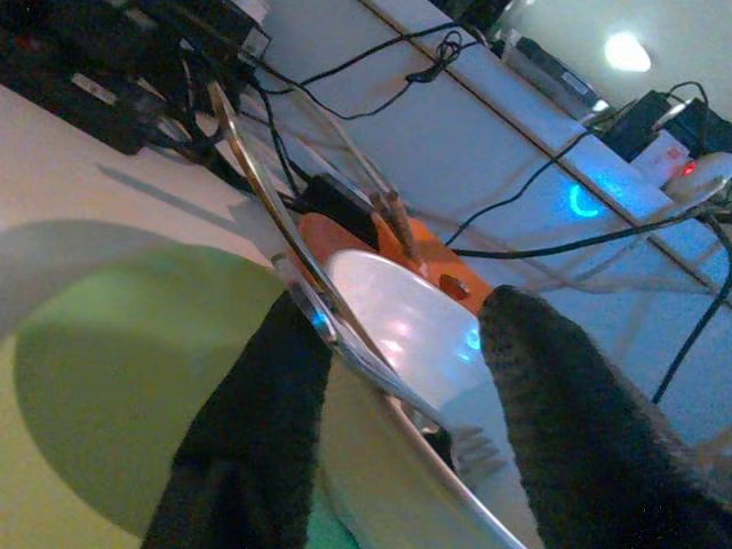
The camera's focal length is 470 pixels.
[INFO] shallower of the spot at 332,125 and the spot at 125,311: The spot at 125,311.
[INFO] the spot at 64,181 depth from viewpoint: 9 inches.
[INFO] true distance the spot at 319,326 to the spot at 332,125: 19 inches.
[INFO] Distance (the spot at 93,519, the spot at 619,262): 20 inches.
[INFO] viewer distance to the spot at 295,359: 3 inches.
